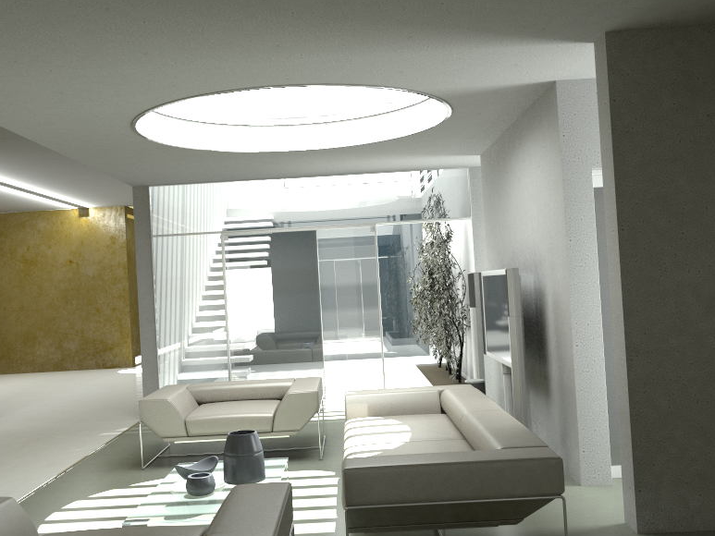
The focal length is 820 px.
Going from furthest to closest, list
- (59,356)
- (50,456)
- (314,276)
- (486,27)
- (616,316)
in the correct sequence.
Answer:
(59,356) > (314,276) > (50,456) > (616,316) > (486,27)

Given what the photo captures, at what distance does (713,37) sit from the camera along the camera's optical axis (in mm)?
4481

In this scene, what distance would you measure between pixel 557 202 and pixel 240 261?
4.64 meters

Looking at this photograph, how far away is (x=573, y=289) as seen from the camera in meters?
5.49

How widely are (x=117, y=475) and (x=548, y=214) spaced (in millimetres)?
3910

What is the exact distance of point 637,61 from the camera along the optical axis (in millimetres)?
4474

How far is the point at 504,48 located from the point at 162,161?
13.6ft

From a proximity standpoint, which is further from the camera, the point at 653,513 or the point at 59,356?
the point at 59,356

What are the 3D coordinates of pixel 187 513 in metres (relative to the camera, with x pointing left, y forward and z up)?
(0.94, 4.52, -1.36)

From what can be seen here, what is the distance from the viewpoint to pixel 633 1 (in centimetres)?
399

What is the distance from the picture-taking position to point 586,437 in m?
5.47

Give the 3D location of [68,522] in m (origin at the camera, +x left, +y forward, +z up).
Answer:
(1.84, 5.18, -1.63)

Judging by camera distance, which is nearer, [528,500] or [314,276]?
[528,500]

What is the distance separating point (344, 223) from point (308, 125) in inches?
80.7

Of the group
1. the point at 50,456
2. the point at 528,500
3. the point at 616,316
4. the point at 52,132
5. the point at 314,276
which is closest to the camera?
the point at 528,500

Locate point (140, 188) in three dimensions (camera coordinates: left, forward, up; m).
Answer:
(2.52, 9.45, 0.92)

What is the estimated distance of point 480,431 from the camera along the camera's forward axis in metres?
4.52

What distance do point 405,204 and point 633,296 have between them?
5.19 metres

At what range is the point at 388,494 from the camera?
3.76 m

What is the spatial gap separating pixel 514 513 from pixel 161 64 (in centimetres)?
300

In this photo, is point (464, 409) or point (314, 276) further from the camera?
point (314, 276)

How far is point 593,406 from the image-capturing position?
5.48 meters

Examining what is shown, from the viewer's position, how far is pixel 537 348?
6.51 meters
